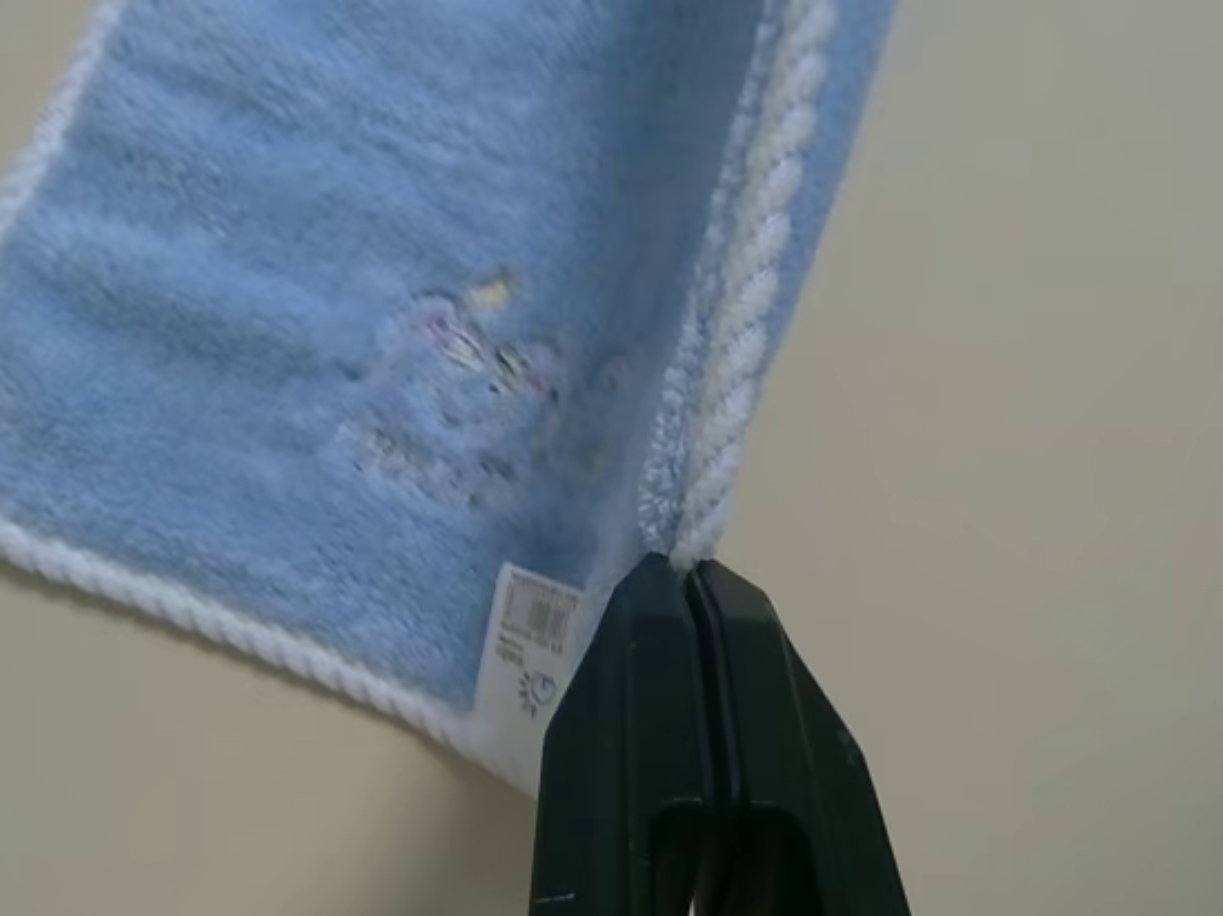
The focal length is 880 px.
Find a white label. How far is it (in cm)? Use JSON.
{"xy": [525, 668], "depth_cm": 17.4}
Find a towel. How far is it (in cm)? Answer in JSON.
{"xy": [363, 316], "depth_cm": 18.2}
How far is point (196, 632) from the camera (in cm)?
17.5
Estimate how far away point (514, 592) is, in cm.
17.8
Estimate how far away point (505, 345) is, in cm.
18.6
